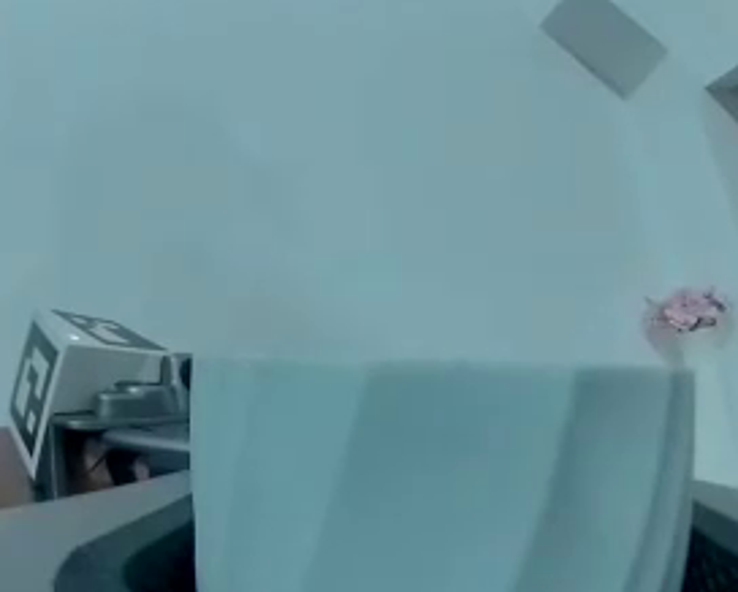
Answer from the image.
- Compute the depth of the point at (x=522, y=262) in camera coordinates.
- Roughly 59.4 centimetres.
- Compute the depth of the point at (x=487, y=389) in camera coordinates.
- Roughly 6.7 centimetres.
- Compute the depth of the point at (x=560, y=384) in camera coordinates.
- Roughly 6.5 centimetres.
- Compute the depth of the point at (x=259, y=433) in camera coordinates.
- Roughly 7.5 centimetres.
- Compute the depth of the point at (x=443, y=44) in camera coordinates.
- Roughly 62.1 centimetres.
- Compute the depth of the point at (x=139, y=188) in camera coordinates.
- Roughly 53.8 centimetres.
